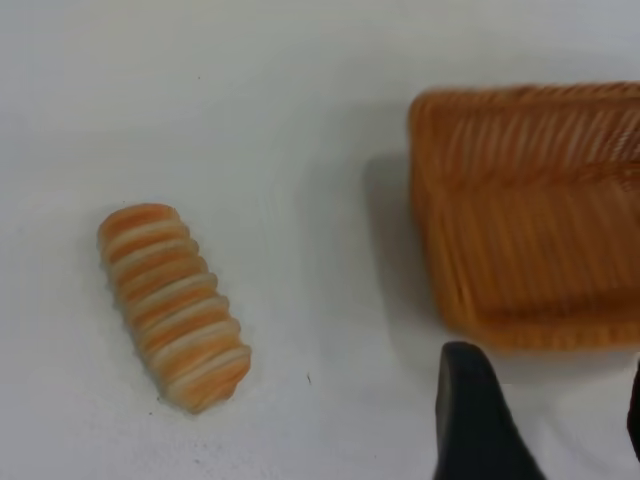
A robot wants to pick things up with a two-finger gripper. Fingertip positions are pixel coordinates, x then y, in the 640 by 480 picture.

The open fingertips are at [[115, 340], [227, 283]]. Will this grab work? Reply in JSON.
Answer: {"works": true}

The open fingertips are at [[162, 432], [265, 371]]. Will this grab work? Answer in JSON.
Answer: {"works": false, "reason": "slips"}

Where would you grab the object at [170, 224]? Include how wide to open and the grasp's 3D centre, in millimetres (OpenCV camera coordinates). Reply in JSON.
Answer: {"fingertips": [[110, 333], [230, 286]], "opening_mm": 85, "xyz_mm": [-104, 42, 417]}

